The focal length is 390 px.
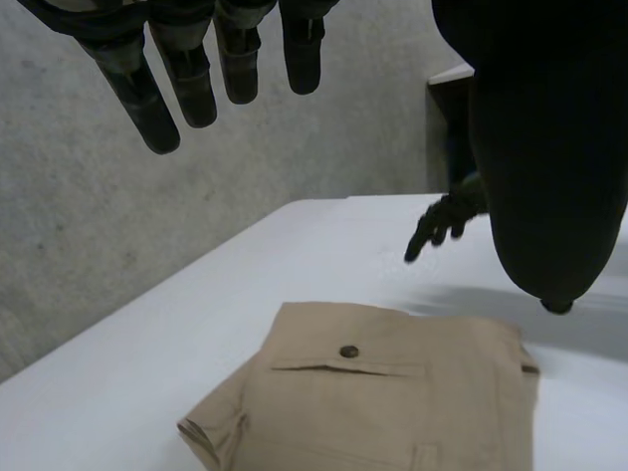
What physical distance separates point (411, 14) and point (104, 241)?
142.0 cm

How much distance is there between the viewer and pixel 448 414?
0.965 feet

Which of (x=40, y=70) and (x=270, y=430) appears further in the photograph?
(x=40, y=70)

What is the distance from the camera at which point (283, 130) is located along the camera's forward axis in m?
0.99

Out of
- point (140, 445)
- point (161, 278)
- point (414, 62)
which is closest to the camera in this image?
point (140, 445)

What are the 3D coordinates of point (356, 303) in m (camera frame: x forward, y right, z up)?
(0.495, 0.054, -0.086)

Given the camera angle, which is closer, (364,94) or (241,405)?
(241,405)

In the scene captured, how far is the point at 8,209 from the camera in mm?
557

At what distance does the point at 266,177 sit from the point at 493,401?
75.1 cm

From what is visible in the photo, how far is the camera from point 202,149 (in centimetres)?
80.7

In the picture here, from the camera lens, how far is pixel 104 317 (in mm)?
664

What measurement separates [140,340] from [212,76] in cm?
54.9

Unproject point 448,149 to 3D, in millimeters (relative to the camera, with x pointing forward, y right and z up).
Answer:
(1848, 636, 405)

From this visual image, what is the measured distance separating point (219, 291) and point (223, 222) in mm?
254

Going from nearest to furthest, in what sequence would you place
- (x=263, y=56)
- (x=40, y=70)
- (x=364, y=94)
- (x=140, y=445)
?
(x=140, y=445) < (x=40, y=70) < (x=263, y=56) < (x=364, y=94)

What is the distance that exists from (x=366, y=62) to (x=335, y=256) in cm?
88.6

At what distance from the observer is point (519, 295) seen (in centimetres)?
42.8

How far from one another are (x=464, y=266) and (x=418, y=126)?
1221 millimetres

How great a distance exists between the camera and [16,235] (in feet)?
1.85

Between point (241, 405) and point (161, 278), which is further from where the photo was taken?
point (161, 278)

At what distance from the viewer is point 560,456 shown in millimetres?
260

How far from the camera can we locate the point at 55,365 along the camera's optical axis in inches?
21.86

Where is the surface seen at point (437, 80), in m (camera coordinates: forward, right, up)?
(1.642, 0.519, 0.654)
